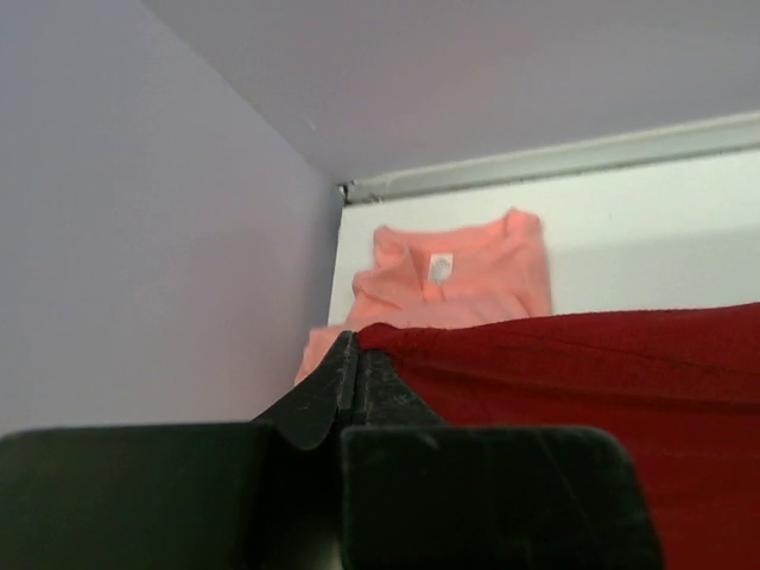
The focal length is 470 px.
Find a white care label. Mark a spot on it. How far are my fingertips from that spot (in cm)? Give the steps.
Where the fingertips would meet: pixel (365, 342), depth ≈ 14.9 cm
White care label: pixel (442, 261), depth ≈ 48.8 cm
Forward = object depth − fingertip depth = 48.8 − 14.9 = 33.9 cm
Right of the fingertips ≈ 6.8 cm
Down from the fingertips ≈ -4.8 cm
Total distance = √(forward² + right² + down²) = √(33.9² + 6.8² + (-4.8)²) = 34.9 cm
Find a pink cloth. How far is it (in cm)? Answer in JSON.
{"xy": [473, 276], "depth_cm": 45.6}
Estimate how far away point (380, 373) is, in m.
0.11
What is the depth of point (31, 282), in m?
0.29
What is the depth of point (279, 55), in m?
0.41
